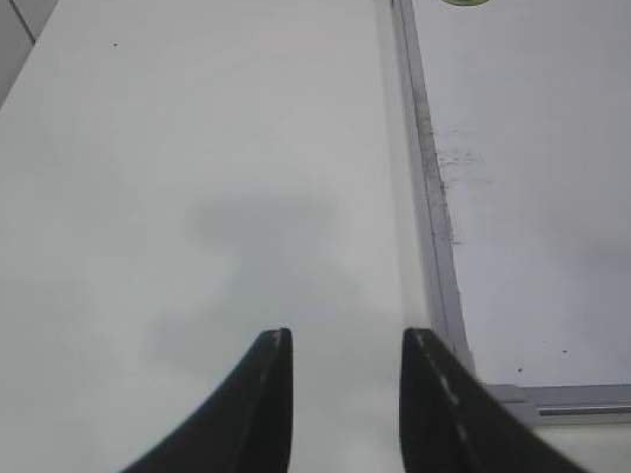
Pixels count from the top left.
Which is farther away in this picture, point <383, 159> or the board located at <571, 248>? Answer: Point <383, 159> is farther.
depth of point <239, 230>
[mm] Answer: I'd estimate 392 mm.
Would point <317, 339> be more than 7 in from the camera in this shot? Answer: yes
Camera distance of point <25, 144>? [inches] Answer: Around 18.2 in.
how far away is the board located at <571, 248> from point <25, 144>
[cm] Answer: 40.7 cm or so.
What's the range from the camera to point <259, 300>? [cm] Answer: Roughly 35.7 cm.
